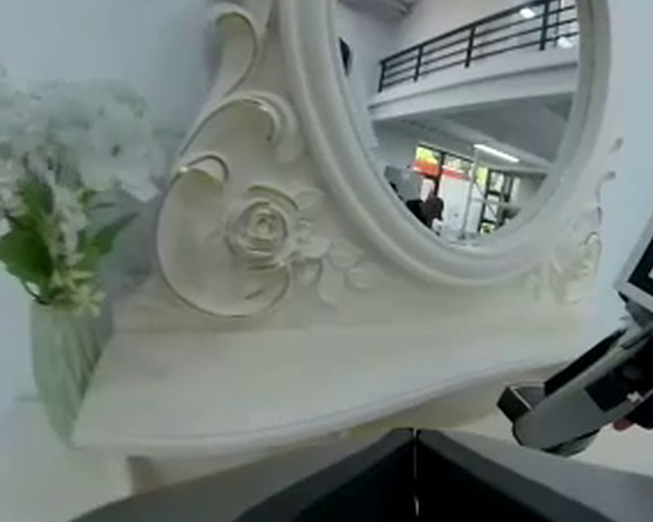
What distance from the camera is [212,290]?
0.300 meters

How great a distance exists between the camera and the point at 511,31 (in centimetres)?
347.1

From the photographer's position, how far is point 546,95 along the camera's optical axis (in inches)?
114.95

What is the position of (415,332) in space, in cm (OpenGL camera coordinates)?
(9.4, -7.8, -36.4)

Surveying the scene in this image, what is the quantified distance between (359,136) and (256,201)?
0.104m

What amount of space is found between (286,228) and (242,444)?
0.531 ft

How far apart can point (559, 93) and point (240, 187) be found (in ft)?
12.489

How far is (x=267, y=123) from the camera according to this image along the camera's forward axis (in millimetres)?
275

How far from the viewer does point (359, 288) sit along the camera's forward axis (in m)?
0.351

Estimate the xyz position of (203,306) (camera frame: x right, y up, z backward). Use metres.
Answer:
(-0.104, -0.038, -0.297)

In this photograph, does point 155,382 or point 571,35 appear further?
point 571,35

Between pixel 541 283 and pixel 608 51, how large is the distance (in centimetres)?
40.3

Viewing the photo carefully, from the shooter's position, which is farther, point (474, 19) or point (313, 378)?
point (474, 19)

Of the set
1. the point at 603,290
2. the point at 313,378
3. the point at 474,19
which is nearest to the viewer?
the point at 313,378

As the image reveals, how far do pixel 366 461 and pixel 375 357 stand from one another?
220 mm

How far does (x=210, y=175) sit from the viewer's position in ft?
0.897

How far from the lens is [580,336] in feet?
1.305

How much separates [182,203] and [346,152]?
13.9cm

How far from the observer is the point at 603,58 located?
396mm

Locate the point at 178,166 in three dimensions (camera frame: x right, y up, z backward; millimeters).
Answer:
(-115, 71, -265)

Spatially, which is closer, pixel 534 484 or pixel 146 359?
pixel 534 484

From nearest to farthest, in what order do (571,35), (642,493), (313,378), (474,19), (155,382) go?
(642,493)
(155,382)
(313,378)
(571,35)
(474,19)

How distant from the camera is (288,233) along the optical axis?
28.8cm
